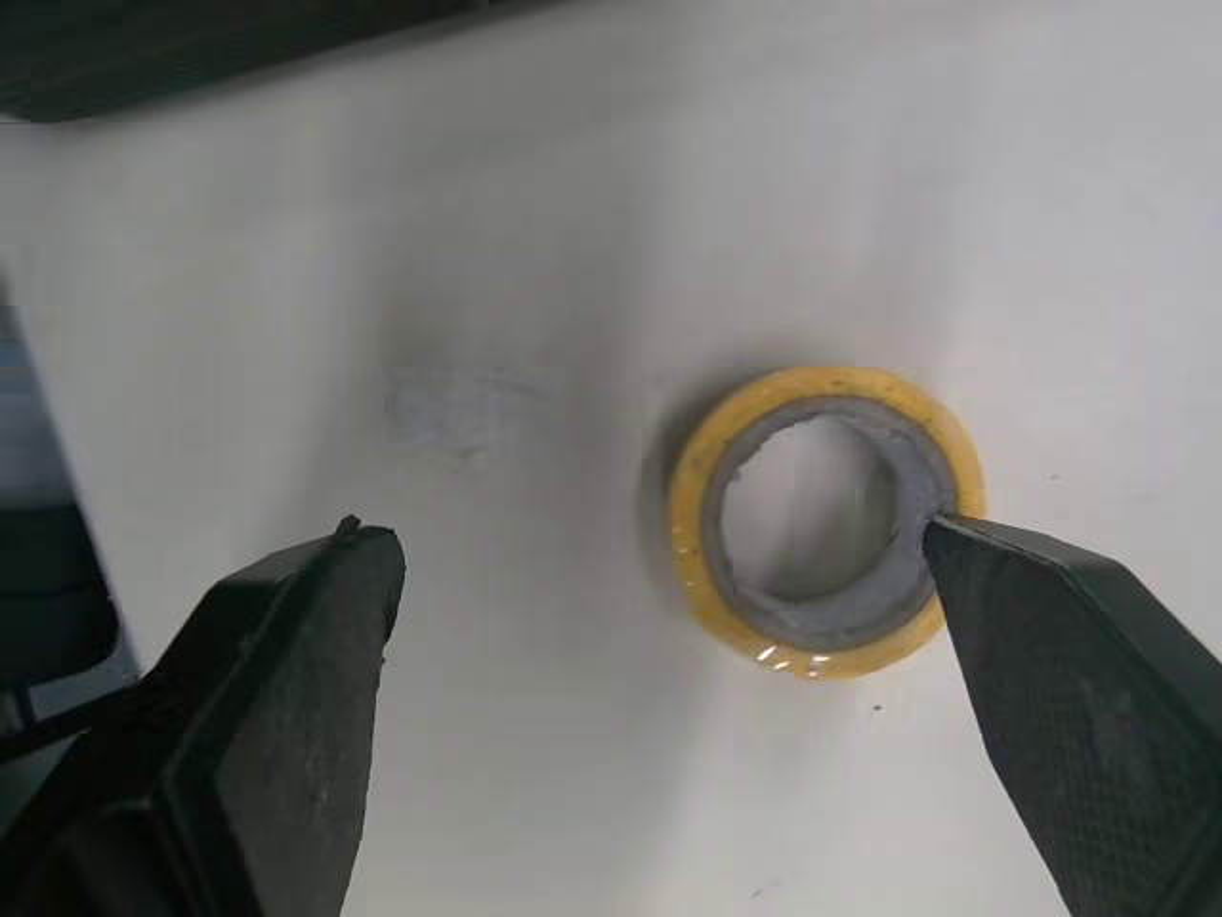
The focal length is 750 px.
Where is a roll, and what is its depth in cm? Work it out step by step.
Position in the image: (802, 644)
Edge pixels: (765, 665), (873, 369)
Span in pixels = sqrt((873 - 765)^2 + (665 - 369)^2) = 315 px
Actual span ≈ 5.0 cm
Depth = focal length * actual span / span in pixels = 750 * 5.0 / 315 = 11.9 cm
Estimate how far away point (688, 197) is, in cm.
12.4
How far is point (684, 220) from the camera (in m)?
0.124
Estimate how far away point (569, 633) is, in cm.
13.0
